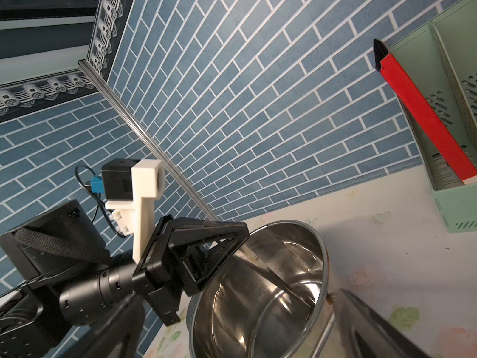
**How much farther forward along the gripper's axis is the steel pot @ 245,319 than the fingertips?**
Approx. 209mm.

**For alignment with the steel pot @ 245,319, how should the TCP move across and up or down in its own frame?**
24mm right, 354mm down.

